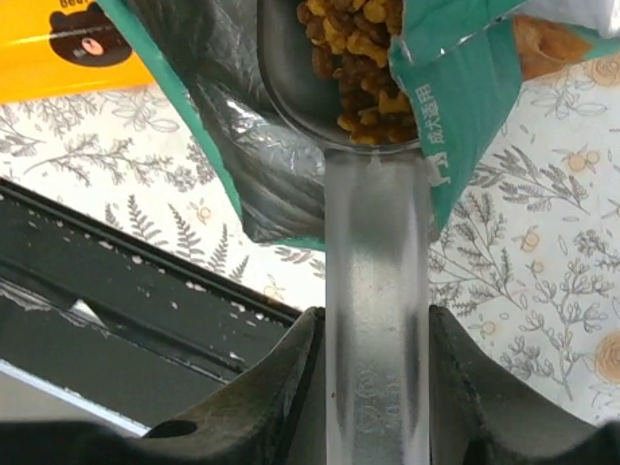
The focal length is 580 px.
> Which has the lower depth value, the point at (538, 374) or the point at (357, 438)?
The point at (357, 438), by the look of it.
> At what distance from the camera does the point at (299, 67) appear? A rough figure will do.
That's 134 mm.
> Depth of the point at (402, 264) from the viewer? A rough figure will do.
Approximately 134 mm.
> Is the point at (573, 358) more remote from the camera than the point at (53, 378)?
No.
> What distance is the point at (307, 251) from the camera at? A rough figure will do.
The depth is 423 mm.
